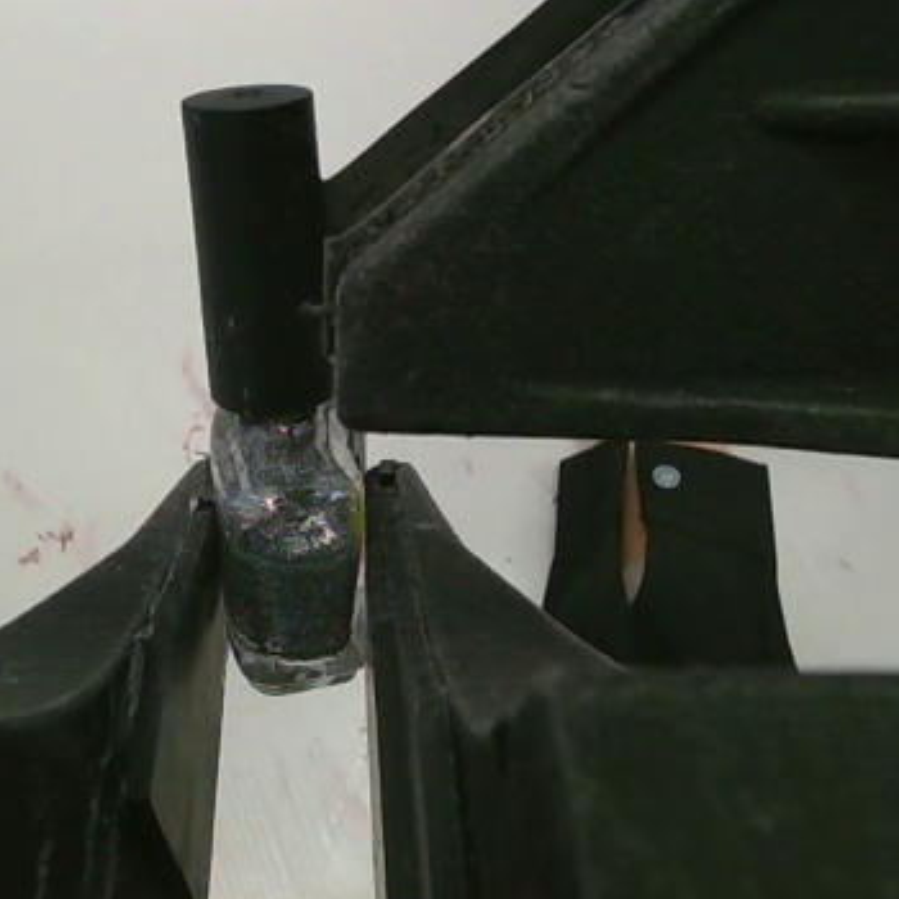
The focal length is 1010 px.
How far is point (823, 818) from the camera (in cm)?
3.2
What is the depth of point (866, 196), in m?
0.069
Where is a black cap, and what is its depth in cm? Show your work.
Location: (253, 134)
Edge pixels: (246, 89), (278, 416)
Span in the image = sqrt((278 - 246)^2 + (416 - 89)^2) = 329 px
Physical span: about 3.5 cm
Distance = focal length * physical span / span in the image = 1010 * 3.5 / 329 = 10.7 cm
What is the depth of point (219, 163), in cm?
10.4
